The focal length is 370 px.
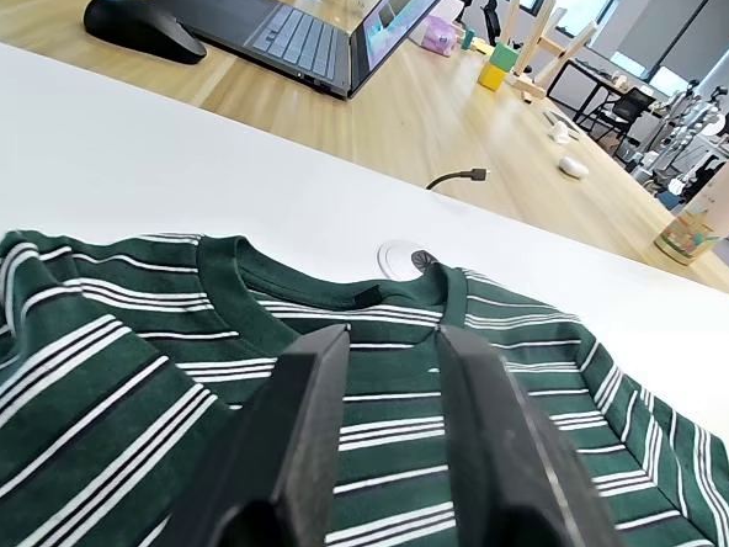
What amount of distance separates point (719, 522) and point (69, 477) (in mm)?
303

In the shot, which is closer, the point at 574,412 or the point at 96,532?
the point at 96,532

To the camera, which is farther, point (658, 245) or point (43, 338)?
point (658, 245)

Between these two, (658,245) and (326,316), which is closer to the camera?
(326,316)

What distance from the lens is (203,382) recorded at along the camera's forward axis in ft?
0.488

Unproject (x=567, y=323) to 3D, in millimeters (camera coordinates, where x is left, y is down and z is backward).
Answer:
(-144, 35, -257)

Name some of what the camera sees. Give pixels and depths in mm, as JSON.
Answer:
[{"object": "collar", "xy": [292, 277], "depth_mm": 202}, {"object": "wooden desk", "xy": [384, 125], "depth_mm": 459}]

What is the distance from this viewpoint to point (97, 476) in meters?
0.115

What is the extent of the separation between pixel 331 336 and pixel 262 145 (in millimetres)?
261

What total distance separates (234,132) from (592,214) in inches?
19.36

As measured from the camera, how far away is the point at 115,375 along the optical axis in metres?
0.135

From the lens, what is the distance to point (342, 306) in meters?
0.203

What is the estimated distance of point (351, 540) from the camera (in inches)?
5.15

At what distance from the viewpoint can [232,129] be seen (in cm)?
30.9

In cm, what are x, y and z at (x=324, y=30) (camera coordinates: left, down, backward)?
(6.2, -38.4, -62.4)

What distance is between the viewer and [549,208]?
48.1cm

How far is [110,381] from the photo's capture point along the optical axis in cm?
13.3

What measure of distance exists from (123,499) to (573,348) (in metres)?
0.252
